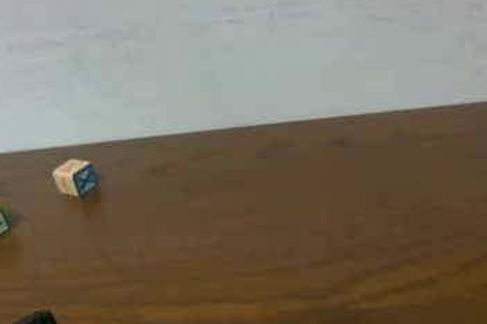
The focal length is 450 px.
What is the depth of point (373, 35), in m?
0.571
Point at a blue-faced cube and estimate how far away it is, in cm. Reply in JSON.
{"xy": [76, 178], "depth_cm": 48.7}
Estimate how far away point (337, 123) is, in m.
0.607
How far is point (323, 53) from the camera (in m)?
0.580
